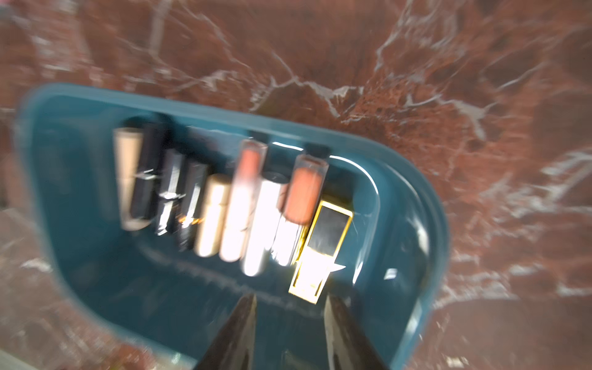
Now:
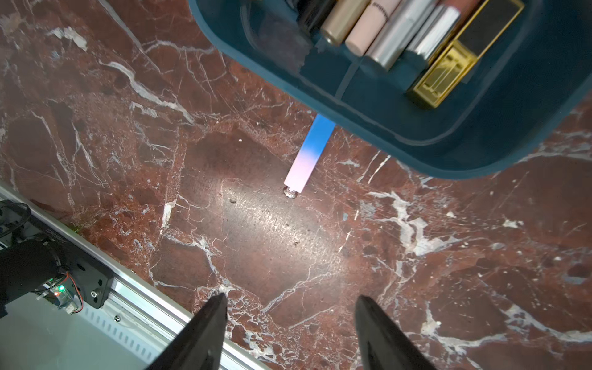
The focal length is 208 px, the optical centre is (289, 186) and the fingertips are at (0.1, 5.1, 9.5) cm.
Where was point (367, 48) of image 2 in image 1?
[240, 256]
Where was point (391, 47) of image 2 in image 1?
[257, 255]
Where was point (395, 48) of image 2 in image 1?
[262, 251]
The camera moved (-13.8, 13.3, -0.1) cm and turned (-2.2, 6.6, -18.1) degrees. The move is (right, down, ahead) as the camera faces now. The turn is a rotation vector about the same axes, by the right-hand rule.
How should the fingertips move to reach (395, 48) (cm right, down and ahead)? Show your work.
Same point in image 1: (262, 251)
Lens distortion: small
With the camera's turn undone = (262, 251) rotated by (2.2, -6.6, 18.1) degrees = (220, 229)
Shift in y = 229 − 48 = 181 px
Pixels from centre = 229 − 186 = 43 px
Depth = (focal length × move down − pixels from centre × move ahead) ÷ shift = (208 × 13.3 − 43 × (-0.1)) ÷ 181 = (2766.4 − (-4.3)) ÷ 181 = 2770.7 ÷ 181 = 15.3 cm
Right of the camera ≈ 7.8 cm
Down from the camera ≈ -9.5 cm
Offset = (right, down, depth) − fingertips = (7.8, -9.5, 15.3) − (0.1, 5.1, 9.5) = (7.7, -14.6, 5.8) cm
If I closed now, would that point be between the fingertips? no
